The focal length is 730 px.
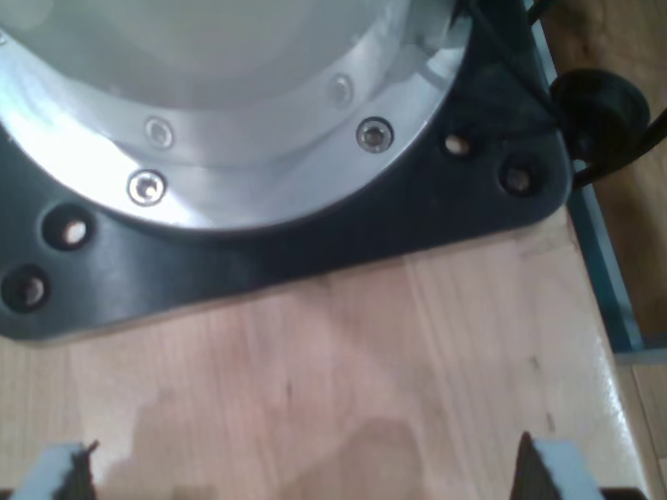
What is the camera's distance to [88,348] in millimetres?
179

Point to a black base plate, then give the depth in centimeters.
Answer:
[263, 250], 18.0 centimeters

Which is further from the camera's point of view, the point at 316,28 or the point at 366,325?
the point at 366,325

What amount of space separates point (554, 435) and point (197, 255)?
9.7 cm

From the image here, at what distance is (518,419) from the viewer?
7.00 inches

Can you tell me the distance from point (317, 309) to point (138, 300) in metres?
0.04

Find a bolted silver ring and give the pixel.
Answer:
(239,173)

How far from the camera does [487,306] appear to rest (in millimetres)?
182

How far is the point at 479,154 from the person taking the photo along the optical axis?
18.5 cm

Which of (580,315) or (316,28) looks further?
(580,315)

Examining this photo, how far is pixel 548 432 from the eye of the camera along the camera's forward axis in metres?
0.18

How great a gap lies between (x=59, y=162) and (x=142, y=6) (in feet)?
0.25

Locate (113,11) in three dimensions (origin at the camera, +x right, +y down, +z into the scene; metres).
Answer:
(-0.032, -0.034, 0.106)

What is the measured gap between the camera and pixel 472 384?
0.18m

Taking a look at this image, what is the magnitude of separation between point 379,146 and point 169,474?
0.09m

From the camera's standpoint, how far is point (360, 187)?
17.1 cm

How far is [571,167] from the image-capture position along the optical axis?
18.6 centimetres

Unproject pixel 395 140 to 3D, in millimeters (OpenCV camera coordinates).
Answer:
(15, -26, 173)
